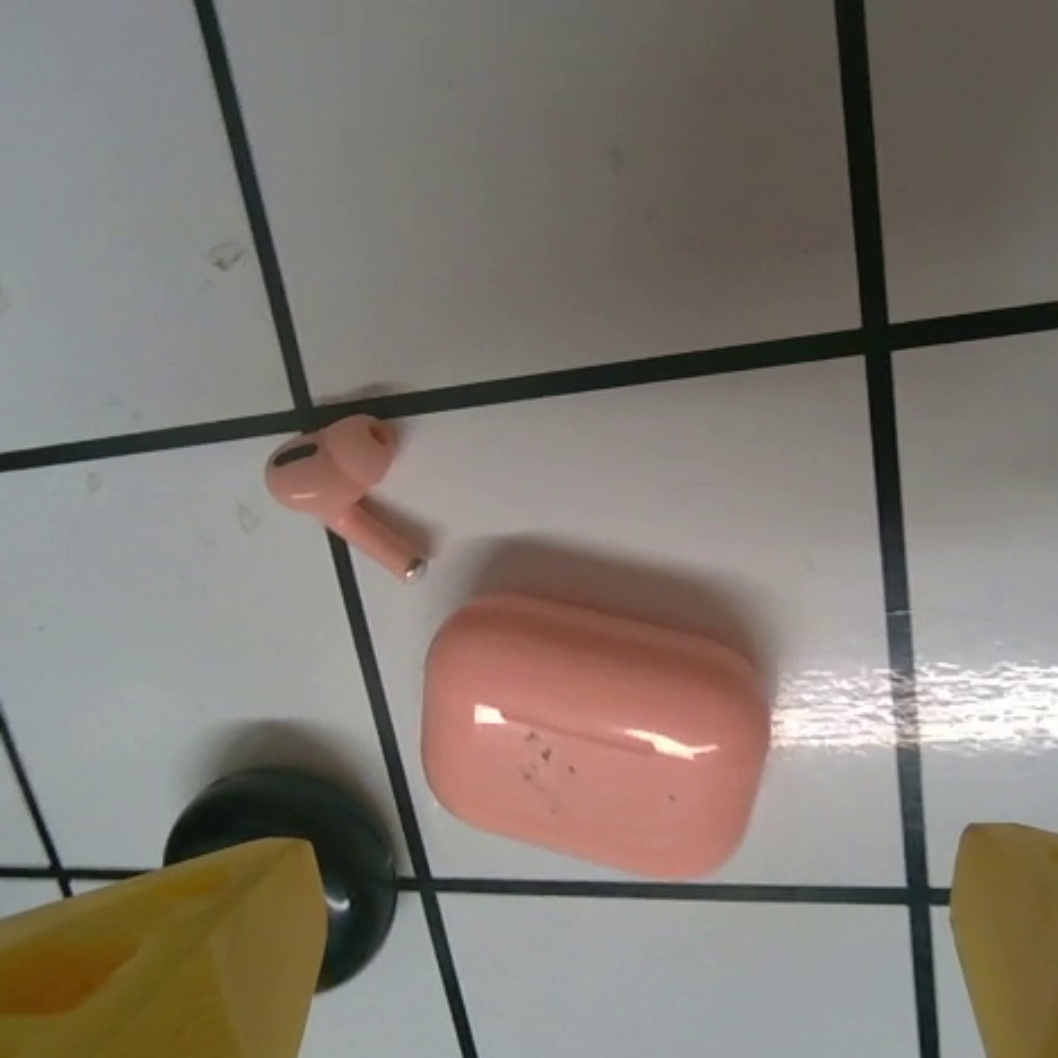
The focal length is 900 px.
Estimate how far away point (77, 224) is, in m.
0.161
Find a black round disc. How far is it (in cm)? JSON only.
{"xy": [356, 882], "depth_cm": 17.6}
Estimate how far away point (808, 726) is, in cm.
15.7
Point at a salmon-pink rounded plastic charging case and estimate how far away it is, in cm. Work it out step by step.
Location: (595, 731)
Edges: (424, 691), (761, 780)
Apparent size = sqrt((761 - 424)^2 + (780 - 691)^2) = 349 px
Actual size ≈ 5.9 cm
Depth = focal length * actual size / apparent size = 900 * 5.9 / 349 = 15.2 cm
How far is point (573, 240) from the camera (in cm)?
14.1
